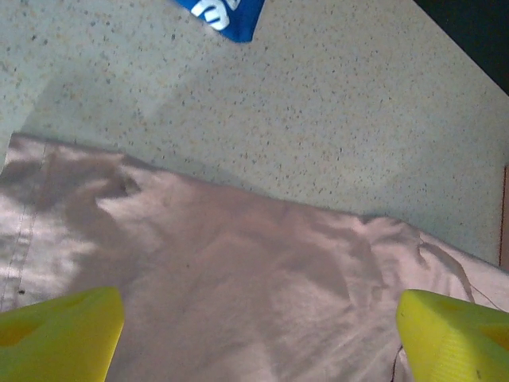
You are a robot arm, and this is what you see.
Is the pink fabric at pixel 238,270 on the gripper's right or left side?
Left.
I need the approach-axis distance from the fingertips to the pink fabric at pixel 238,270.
About 15.1 cm.
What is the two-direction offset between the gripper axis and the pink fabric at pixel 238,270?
1.8 cm left / 12.1 cm down.
